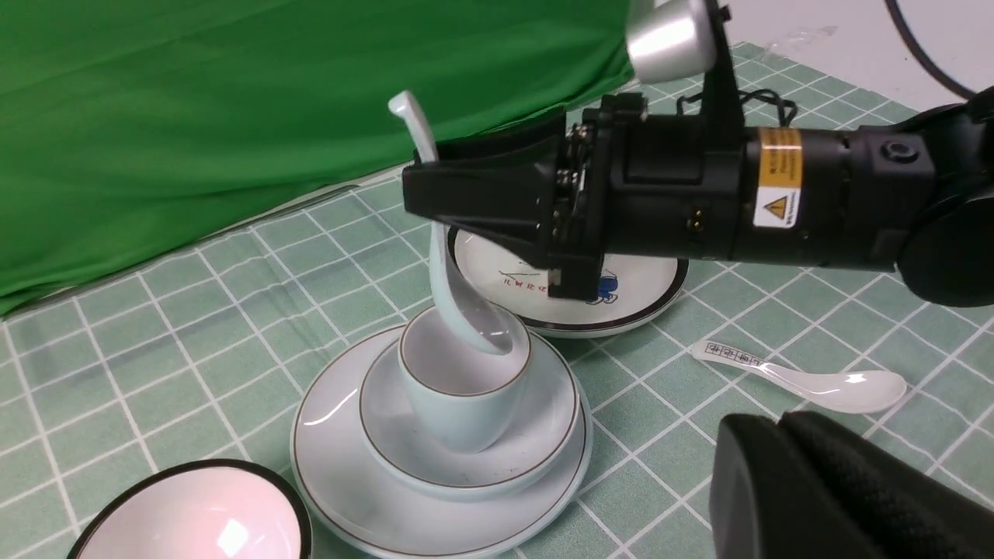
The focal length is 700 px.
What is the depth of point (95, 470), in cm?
42.3
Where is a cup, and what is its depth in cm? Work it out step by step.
Position in the image: (463, 383)
Endpoints: (402, 380), (526, 380)
Size in the image = 526 - 402 = 124 px
Real size ~ 6.5 cm
Depth = focal length * real size / size in the image = 700 * 6.5 / 124 = 36.7 cm
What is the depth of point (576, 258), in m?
0.284
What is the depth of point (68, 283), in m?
0.541
